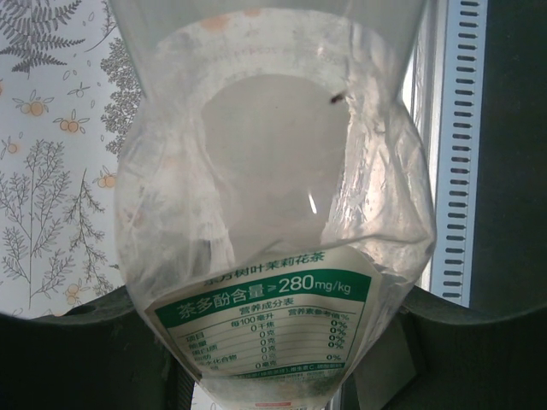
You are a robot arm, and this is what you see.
- Which would the camera see as farther away: pixel column 217, row 355 or pixel column 524, row 270? Answer in a sentence.
- Comparing pixel column 217, row 355 with pixel column 524, row 270, the object at greater depth is pixel column 524, row 270.
- Find the depth of pixel column 41, row 115. Answer in a sentence.
- Pixel column 41, row 115 lies at roughly 30.7 cm from the camera.
- In the actual world, pixel column 61, row 73 is how far from pixel column 399, row 190? Answer in a sentence.
- The 3D distance between pixel column 61, row 73 and pixel column 399, row 190 comes to 32.9 cm.
- Between pixel column 41, row 115 and pixel column 217, row 355, how far is it? Answer in a sentence.
- The Euclidean distance from pixel column 217, row 355 to pixel column 41, row 115 measures 33.0 cm.
- Give me the depth of pixel column 426, row 130. Answer in a sentence.
- Measured from the camera, pixel column 426, row 130 is 32.4 cm away.
